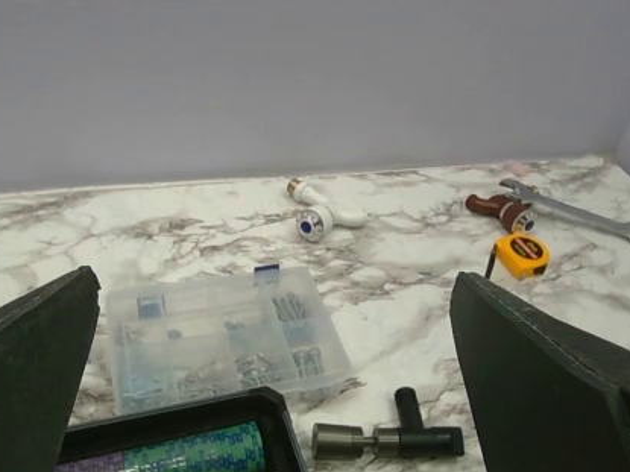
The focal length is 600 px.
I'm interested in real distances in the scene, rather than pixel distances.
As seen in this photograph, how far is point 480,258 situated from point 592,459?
667 millimetres

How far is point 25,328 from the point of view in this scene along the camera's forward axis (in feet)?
0.364

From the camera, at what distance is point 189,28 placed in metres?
0.628

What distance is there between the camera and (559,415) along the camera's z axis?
91 millimetres

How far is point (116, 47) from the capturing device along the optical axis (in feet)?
2.033

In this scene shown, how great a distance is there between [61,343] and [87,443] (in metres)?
0.359

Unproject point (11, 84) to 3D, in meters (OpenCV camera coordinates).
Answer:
(-0.323, -0.161, 0.614)

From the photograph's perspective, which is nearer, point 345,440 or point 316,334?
point 345,440

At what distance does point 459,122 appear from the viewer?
0.830 m

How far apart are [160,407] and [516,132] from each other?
64.7 centimetres

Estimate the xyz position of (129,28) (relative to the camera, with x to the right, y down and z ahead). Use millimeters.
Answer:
(-195, -219, 610)

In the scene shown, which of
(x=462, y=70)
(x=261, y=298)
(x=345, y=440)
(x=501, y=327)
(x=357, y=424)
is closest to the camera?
(x=501, y=327)

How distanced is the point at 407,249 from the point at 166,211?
11.58 inches

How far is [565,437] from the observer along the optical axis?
89 mm

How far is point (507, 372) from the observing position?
113 millimetres

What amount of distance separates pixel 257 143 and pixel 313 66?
0.401ft

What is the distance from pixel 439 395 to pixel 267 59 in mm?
409

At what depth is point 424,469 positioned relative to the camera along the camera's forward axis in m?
0.511

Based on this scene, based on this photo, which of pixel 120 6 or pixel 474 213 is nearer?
pixel 120 6

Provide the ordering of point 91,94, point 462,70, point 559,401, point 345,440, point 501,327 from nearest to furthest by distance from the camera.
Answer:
point 559,401 → point 501,327 → point 345,440 → point 91,94 → point 462,70

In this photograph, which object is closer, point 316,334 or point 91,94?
point 316,334

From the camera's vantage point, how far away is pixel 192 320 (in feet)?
1.804

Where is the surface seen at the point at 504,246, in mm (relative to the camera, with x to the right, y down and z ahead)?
(228, 12, 723)
